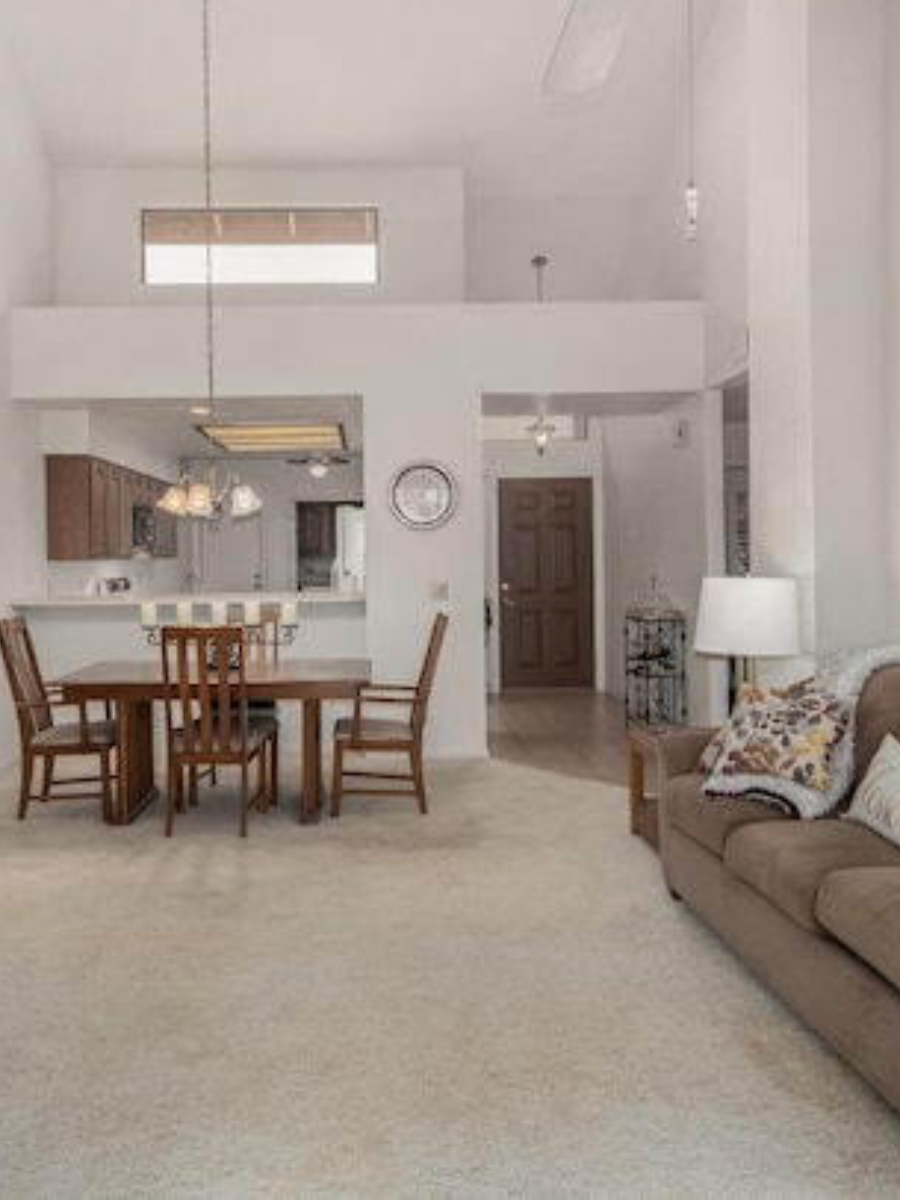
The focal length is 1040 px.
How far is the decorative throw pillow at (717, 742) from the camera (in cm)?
371.5
